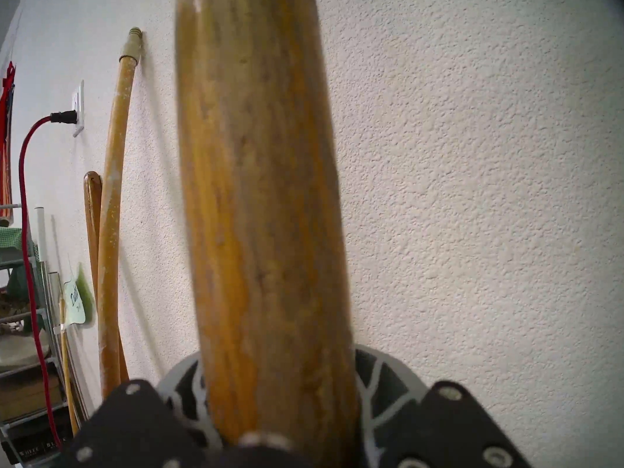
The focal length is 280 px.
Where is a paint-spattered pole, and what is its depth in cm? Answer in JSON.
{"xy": [254, 114], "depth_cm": 6.0}
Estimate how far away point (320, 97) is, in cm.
6.5
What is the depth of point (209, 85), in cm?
6.0
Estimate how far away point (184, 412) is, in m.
0.07
